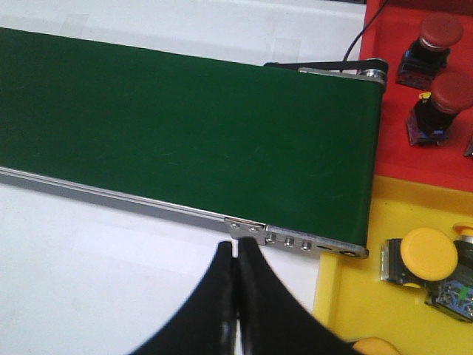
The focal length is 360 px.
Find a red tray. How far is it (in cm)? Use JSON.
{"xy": [427, 164], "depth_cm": 36.3}
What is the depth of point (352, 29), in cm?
43.7
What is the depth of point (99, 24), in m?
0.486
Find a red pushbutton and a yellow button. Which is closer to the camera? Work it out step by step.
Red pushbutton: at (452, 88), depth ≈ 30.3 cm
Yellow button: at (429, 254), depth ≈ 25.7 cm
Comparison: 25.7 < 30.3
Closer: yellow button
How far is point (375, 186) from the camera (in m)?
0.342
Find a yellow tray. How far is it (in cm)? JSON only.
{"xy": [358, 306], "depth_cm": 31.8}
